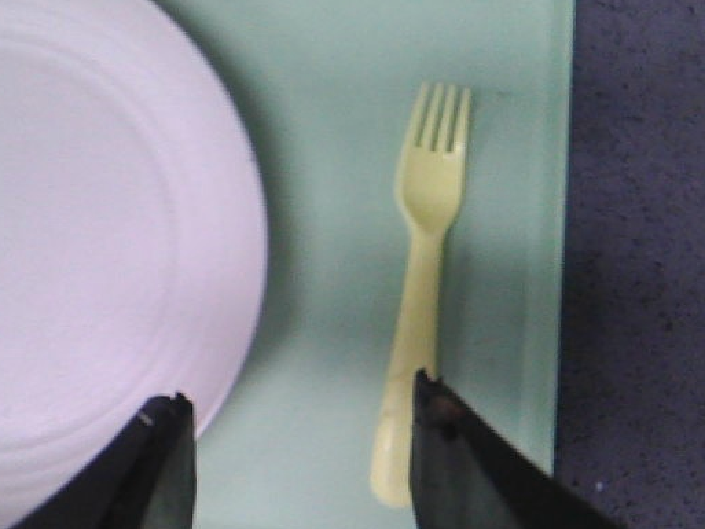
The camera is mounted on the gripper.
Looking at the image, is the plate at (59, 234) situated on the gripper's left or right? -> Left.
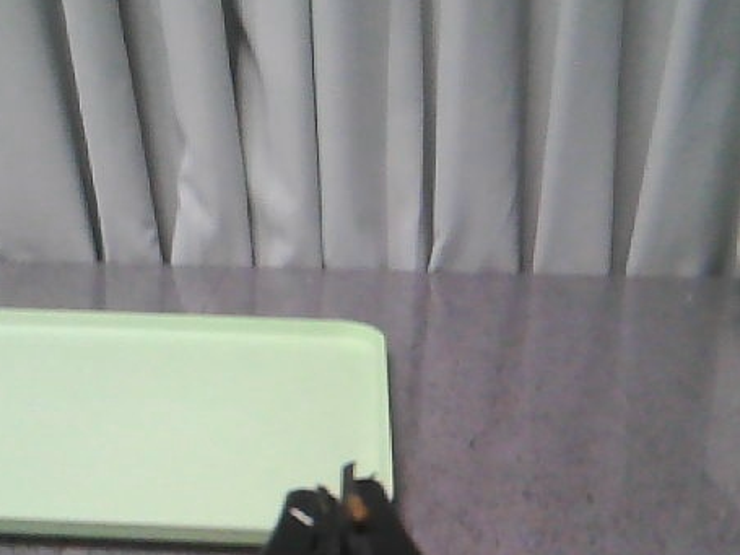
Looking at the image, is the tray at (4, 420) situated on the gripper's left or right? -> Left.
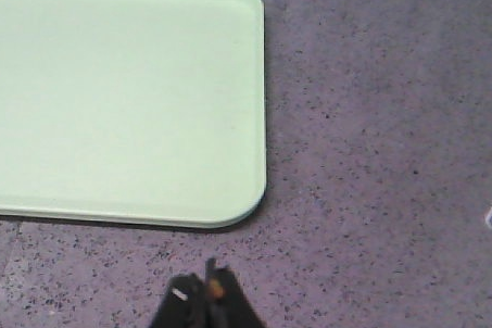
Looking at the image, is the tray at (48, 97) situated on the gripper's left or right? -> Left.
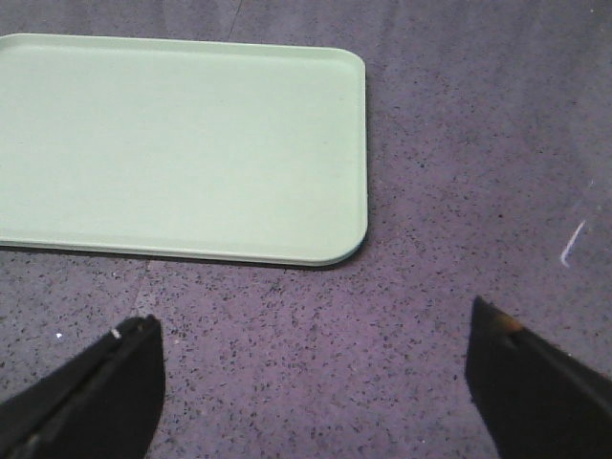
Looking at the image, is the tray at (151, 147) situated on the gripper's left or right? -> Left.
